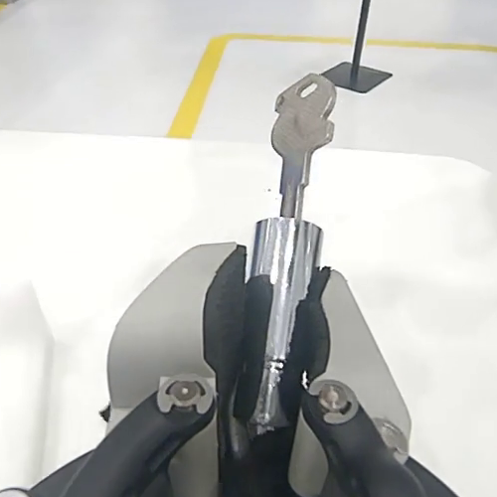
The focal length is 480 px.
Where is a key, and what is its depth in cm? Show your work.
Pixel: (302, 123)
Opposite edges: (270, 141), (320, 148)
Span in pixels = sqrt((320 - 270)^2 + (148 - 141)^2) = 50 px
Actual span ≈ 1.4 cm
Distance = focal length * actual span / span in pixels = 480 * 1.4 / 50 = 13.4 cm
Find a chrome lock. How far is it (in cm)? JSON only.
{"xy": [282, 260], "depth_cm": 11.7}
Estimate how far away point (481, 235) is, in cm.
38.8
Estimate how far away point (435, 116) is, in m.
2.015
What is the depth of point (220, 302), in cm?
10.7
